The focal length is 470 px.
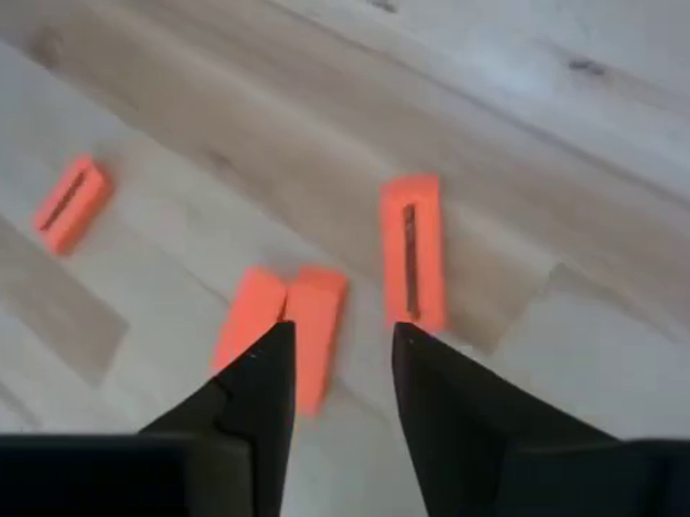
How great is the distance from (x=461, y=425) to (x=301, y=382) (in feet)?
0.412

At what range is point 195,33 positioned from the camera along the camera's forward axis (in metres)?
0.203

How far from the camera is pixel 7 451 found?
3.2 cm

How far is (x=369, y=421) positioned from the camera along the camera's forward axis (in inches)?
7.61

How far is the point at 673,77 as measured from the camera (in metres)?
0.156

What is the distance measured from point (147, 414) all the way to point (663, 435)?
215mm

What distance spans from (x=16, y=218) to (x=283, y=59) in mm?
177

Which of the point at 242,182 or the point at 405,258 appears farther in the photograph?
the point at 242,182

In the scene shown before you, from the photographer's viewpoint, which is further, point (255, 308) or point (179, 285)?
point (179, 285)

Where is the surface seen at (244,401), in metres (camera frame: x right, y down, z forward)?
(-0.015, 0.021, 0.067)

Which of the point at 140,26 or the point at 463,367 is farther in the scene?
the point at 140,26

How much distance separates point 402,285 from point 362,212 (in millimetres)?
34

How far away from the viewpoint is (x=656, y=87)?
0.157 m

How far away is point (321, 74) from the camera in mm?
188

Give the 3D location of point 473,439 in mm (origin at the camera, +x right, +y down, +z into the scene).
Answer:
(18, 25, 66)

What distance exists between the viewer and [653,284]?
0.530 ft

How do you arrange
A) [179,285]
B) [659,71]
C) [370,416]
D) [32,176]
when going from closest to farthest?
[659,71] < [370,416] < [179,285] < [32,176]

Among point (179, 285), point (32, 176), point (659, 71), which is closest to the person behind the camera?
point (659, 71)

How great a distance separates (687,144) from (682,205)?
19 mm

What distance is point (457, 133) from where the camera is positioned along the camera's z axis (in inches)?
6.89

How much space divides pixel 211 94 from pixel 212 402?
171 mm

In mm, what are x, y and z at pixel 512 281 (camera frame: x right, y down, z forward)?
(59, 8, 174)

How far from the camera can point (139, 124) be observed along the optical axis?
21.5 cm
